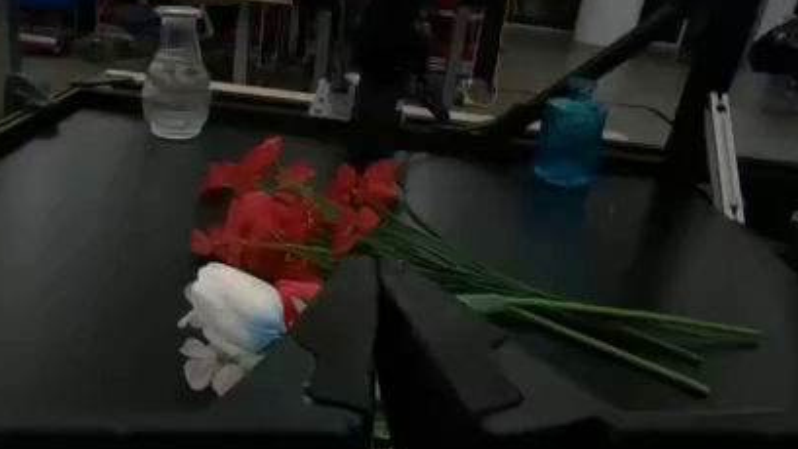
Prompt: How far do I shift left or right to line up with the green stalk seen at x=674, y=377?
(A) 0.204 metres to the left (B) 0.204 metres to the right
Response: (B) 0.204 metres to the right

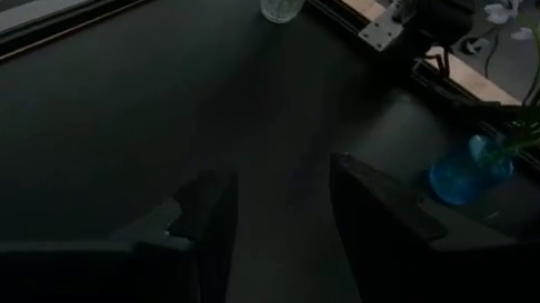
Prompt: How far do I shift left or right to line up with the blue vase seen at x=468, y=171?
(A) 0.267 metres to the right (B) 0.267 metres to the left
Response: (A) 0.267 metres to the right

